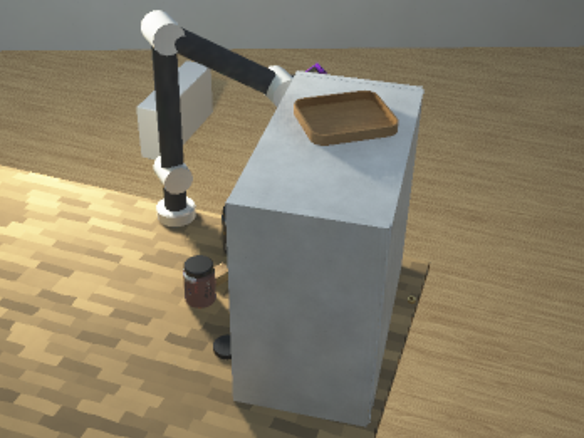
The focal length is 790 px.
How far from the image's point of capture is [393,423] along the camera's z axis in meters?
2.528

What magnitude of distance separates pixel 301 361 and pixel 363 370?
0.363ft

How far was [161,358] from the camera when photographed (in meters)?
1.594

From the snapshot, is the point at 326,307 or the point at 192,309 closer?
the point at 326,307

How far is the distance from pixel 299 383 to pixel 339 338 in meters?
0.147

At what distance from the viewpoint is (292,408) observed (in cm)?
148.2

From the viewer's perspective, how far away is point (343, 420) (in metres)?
1.468

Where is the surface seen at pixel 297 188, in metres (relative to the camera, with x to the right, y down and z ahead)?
(0.010, -0.048, 1.272)

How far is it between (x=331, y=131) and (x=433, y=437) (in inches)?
55.66

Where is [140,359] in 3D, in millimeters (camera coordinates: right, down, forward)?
(-301, 280, 1589)

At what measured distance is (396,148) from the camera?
1376 mm

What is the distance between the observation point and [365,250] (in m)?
1.225

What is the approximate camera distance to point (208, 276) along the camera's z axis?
1667mm

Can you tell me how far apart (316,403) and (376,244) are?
39.7 centimetres

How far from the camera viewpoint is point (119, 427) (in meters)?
1.457
